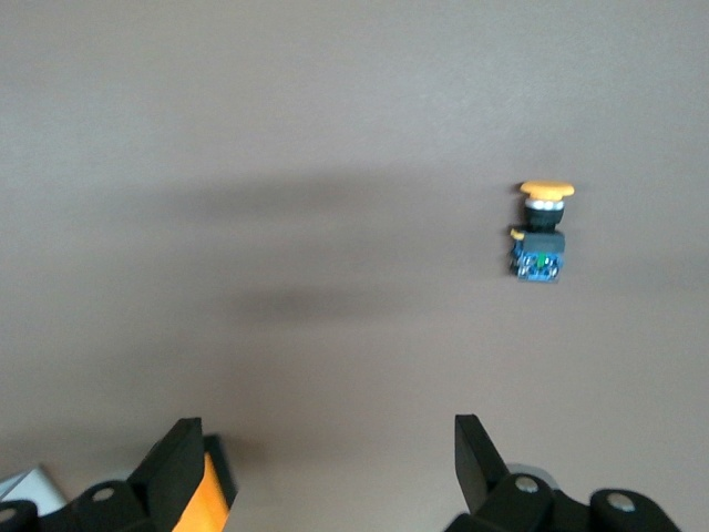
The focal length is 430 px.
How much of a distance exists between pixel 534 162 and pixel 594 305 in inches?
5.48

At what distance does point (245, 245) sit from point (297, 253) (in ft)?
0.154

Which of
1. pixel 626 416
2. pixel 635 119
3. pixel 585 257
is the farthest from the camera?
pixel 626 416

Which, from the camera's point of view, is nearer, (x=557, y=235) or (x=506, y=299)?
(x=557, y=235)

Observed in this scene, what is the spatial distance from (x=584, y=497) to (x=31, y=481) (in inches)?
22.68

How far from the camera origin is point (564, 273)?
1.216 ft

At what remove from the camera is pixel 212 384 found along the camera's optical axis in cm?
42.3

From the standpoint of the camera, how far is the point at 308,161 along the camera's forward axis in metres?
0.357

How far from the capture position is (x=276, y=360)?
0.412 m

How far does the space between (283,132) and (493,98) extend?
0.170m

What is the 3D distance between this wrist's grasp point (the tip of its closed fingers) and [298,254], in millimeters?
232

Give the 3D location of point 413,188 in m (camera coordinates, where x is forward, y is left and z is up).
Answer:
(0.358, -0.047, 0.066)

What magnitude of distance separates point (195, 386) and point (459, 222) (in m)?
0.299

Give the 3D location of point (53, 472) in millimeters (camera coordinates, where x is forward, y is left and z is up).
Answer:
(465, 332, -224)

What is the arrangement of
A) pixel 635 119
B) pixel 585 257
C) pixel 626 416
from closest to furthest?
pixel 635 119 → pixel 585 257 → pixel 626 416

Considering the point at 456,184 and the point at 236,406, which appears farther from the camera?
the point at 236,406

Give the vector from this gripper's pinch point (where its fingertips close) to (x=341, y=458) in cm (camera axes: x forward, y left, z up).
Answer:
(27.5, 0.5, -13.6)

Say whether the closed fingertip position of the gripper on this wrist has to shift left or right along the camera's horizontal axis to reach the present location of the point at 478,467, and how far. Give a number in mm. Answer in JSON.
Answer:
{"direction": "right", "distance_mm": 44}

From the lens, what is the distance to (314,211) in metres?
0.369

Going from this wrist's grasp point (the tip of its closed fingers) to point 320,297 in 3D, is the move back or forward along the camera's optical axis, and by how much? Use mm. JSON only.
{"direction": "forward", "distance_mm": 227}

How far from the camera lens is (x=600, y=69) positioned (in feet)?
1.063

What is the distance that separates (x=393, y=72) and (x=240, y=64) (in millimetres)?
122

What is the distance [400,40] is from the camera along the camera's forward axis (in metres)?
0.327

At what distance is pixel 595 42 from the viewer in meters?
0.319

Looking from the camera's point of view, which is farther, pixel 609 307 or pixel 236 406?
pixel 236 406

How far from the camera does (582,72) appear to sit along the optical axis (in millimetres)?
325

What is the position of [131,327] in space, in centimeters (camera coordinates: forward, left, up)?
(41.1, 21.8, -5.8)
